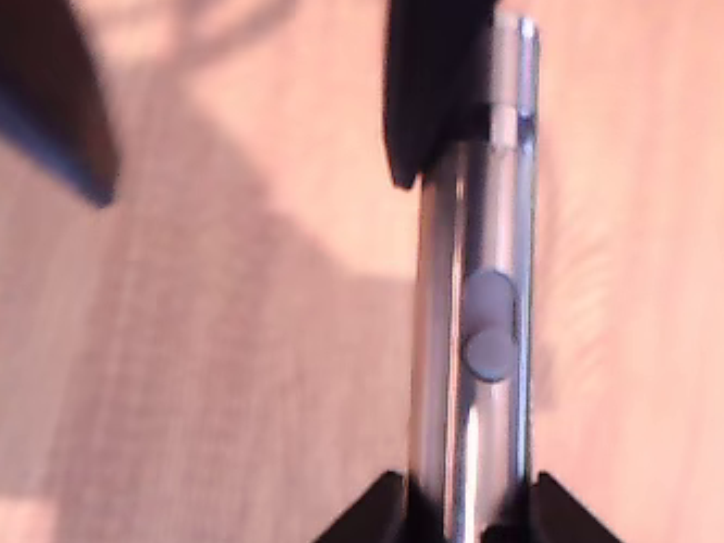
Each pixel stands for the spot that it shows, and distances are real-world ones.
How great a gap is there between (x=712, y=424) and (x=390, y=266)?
12.4 centimetres

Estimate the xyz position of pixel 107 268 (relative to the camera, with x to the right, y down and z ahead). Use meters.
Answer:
(-0.069, -0.001, 0.277)

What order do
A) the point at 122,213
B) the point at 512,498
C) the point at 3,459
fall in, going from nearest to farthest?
the point at 512,498 → the point at 3,459 → the point at 122,213

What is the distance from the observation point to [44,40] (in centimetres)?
13.2

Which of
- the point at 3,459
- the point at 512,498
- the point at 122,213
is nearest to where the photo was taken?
the point at 512,498

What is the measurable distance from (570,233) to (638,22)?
3.36 inches

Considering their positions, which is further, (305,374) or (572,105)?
(572,105)

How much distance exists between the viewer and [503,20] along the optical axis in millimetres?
133

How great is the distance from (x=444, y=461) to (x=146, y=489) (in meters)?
0.163

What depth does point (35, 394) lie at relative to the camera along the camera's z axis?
0.265m

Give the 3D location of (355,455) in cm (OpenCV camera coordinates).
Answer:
(-0.2, 5.3, 28.7)

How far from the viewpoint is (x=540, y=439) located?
0.999 feet

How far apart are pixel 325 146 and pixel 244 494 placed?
0.106m

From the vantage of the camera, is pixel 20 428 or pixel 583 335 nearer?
pixel 20 428

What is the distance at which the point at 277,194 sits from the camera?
29.5 centimetres

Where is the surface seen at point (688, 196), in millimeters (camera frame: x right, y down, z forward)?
(114, -27, 340)

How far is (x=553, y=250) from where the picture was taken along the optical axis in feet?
1.047

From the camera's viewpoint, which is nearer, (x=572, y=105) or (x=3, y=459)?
(x=3, y=459)

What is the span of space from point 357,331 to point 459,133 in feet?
0.546

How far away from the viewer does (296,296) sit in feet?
0.954

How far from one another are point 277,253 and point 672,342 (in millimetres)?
137

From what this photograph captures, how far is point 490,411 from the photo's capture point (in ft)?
0.409

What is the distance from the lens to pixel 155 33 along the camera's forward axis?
295mm
